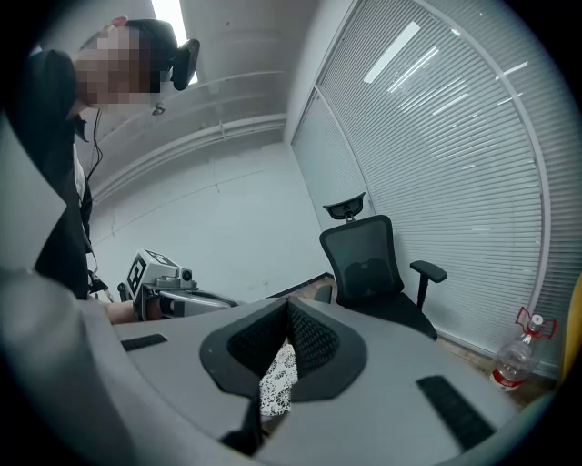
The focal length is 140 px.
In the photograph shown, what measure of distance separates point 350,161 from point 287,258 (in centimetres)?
170.9

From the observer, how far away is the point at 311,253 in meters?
2.37

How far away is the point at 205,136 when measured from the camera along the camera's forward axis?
164.6 cm

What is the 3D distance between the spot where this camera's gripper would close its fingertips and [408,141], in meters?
1.03

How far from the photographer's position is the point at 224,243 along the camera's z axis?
6.882 ft

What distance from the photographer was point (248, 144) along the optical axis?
7.159 ft

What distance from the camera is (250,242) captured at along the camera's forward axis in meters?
2.18

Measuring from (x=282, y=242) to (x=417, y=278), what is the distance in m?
1.86

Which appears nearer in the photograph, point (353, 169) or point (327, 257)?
point (327, 257)

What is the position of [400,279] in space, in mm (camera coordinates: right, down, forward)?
(746, 334, 786)

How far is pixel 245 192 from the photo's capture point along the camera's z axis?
217.5cm

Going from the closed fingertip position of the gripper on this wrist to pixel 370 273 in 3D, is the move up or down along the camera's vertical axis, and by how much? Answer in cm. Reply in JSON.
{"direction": "down", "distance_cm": 24.1}

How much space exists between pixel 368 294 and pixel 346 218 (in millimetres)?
598

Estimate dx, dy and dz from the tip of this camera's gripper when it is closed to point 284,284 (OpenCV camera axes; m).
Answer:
(-0.143, 0.855, 2.177)

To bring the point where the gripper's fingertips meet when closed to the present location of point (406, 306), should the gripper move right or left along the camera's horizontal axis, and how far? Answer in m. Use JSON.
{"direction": "right", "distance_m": 0.697}

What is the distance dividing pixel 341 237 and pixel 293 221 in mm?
1368

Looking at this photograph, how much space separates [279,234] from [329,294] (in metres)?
1.68

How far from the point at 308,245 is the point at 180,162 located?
2779mm

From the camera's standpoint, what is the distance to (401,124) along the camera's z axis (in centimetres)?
57.2

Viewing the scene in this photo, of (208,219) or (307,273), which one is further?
(307,273)

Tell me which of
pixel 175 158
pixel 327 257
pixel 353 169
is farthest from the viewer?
pixel 175 158

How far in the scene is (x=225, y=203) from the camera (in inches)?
83.17

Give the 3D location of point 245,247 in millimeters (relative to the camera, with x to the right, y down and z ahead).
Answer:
(-762, 250, 2166)

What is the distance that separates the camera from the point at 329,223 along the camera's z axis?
6.360 ft

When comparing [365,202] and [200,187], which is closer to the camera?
[365,202]

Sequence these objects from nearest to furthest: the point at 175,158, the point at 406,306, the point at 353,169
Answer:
1. the point at 406,306
2. the point at 353,169
3. the point at 175,158

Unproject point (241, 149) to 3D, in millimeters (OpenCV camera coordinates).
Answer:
(-914, -1457, 2158)
